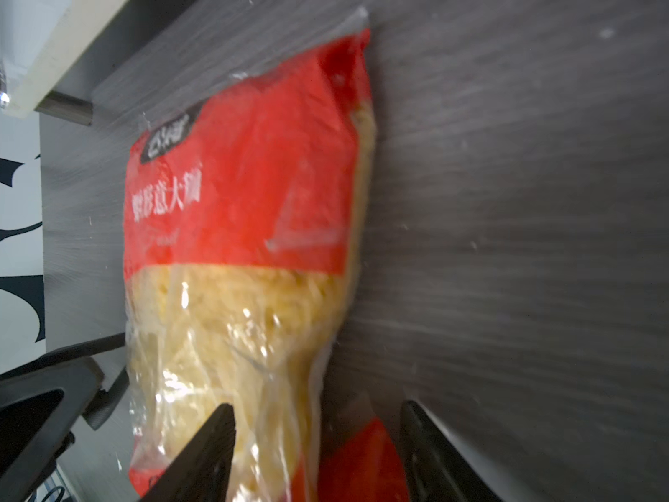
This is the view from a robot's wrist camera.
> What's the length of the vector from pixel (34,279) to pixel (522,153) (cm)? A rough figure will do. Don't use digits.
seventy-three centimetres
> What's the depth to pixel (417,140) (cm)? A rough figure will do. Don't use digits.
ten centimetres
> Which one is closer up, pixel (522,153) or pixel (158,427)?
pixel (522,153)
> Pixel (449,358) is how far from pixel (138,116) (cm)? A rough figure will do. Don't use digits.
twenty-eight centimetres
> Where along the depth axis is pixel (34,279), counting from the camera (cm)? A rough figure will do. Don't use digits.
forty-nine centimetres
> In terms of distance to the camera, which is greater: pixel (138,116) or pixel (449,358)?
pixel (138,116)
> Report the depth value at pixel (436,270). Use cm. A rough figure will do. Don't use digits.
ten centimetres
